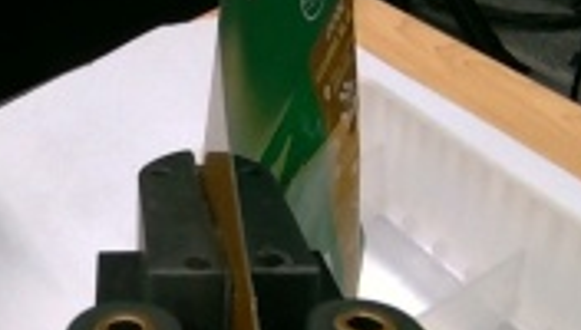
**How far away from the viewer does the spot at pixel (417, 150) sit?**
42.3 cm

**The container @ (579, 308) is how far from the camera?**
37.2 cm

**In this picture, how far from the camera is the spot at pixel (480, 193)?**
39.6 cm

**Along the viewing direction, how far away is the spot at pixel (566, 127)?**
55.5 cm

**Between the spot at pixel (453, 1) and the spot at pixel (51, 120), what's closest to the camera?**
the spot at pixel (51, 120)

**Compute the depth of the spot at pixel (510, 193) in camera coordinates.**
37.7 cm

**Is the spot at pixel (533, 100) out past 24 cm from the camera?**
yes

